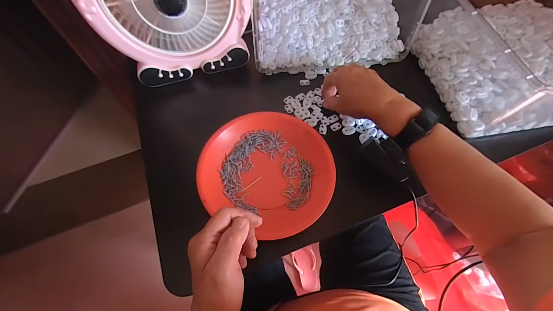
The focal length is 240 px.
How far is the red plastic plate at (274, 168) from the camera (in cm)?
36.6
